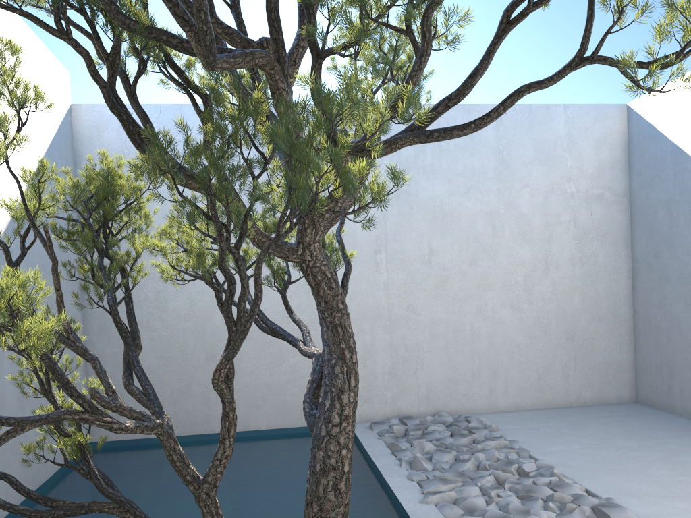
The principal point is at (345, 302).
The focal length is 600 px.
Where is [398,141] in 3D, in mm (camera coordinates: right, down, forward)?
(143, -436, 1616)

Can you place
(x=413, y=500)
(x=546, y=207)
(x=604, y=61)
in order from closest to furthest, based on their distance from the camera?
(x=604, y=61) < (x=413, y=500) < (x=546, y=207)

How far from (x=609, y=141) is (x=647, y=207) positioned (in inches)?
27.9

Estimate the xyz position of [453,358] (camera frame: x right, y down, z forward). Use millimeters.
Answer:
(961, 499, 5296)

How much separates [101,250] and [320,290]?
0.95 meters

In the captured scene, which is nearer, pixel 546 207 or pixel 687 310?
pixel 687 310

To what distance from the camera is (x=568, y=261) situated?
543 cm

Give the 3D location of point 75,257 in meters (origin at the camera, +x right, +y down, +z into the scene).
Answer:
(-2.15, -0.36, 4.75)

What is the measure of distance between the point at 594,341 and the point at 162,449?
3.90 meters

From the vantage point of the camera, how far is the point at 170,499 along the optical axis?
359 centimetres

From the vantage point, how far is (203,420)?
5.00 m

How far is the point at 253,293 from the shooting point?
5042 millimetres

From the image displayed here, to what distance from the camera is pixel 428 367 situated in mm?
5265

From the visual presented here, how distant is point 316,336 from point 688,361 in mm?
3046

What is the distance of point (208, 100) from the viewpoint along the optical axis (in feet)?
6.45

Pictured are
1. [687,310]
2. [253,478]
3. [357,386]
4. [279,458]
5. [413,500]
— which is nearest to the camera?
[357,386]

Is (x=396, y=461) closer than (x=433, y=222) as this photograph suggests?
Yes

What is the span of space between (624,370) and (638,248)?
1129 millimetres

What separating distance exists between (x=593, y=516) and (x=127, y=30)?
9.44 ft

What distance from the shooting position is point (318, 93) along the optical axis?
1316mm

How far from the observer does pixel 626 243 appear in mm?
5505

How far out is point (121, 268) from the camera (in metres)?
2.47
